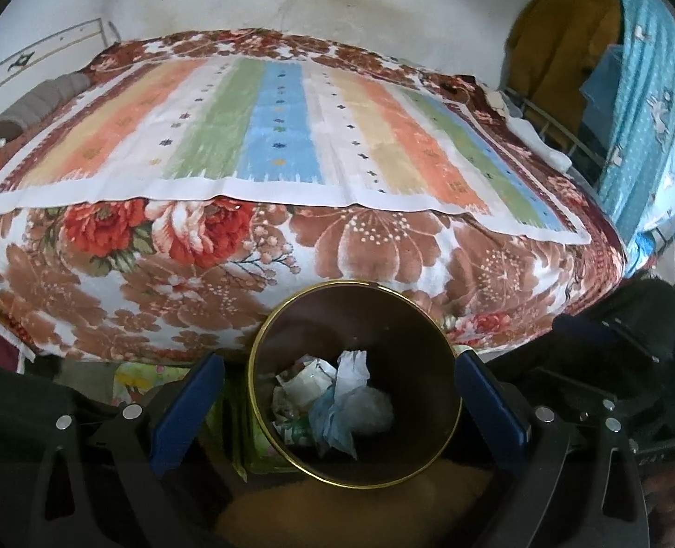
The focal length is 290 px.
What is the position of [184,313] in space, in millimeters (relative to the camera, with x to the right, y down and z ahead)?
(-228, 58, 378)

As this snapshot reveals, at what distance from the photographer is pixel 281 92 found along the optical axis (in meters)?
0.593

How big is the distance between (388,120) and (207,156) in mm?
460

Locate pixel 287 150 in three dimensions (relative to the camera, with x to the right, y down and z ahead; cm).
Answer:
(-7.7, -19.3, 41.0)

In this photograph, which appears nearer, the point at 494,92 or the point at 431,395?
the point at 431,395

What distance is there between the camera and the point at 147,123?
0.390m

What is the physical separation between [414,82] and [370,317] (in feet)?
3.718

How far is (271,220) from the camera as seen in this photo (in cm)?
31.4

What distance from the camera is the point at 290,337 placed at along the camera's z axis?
39.3cm

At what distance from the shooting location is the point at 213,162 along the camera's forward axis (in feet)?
1.142

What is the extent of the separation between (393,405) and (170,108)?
705 millimetres

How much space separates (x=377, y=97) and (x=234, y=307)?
755 mm

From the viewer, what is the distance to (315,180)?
14.54 inches

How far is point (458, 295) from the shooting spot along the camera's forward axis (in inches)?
16.47

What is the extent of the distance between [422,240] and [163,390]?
34.8 cm

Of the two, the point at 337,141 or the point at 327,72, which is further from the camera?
the point at 327,72

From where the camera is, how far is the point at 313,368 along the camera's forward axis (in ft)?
1.313

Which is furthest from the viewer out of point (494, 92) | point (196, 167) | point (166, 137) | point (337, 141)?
point (494, 92)

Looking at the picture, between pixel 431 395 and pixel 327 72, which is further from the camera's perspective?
pixel 327 72

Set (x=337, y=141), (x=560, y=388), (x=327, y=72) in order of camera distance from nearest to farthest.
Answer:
(x=560, y=388), (x=337, y=141), (x=327, y=72)

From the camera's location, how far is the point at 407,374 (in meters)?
0.402

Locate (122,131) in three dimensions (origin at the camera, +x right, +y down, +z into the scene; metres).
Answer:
(-0.389, -0.258, 0.359)

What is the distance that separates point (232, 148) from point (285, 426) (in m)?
0.441
